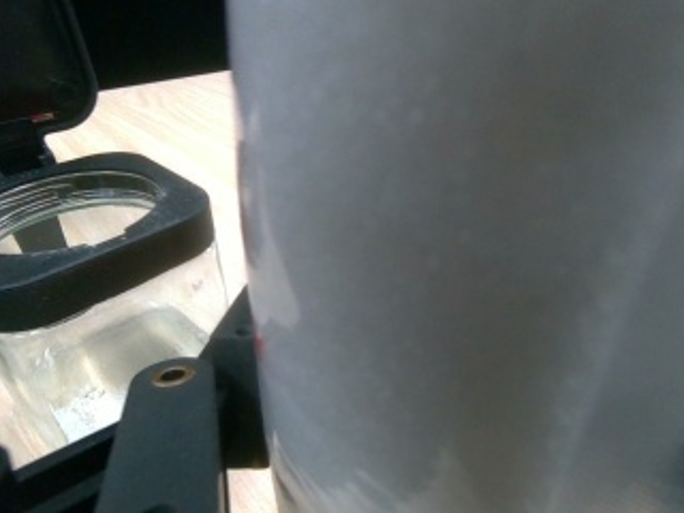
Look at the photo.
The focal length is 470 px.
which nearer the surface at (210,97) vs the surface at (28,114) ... surface at (28,114)
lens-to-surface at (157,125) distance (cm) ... 45.0
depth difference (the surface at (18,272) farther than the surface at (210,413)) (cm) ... 6.1
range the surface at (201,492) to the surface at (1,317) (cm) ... 10.4
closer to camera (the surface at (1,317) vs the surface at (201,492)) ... surface at (201,492)
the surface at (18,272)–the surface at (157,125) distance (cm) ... 36.1
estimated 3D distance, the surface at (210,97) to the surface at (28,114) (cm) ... 34.7
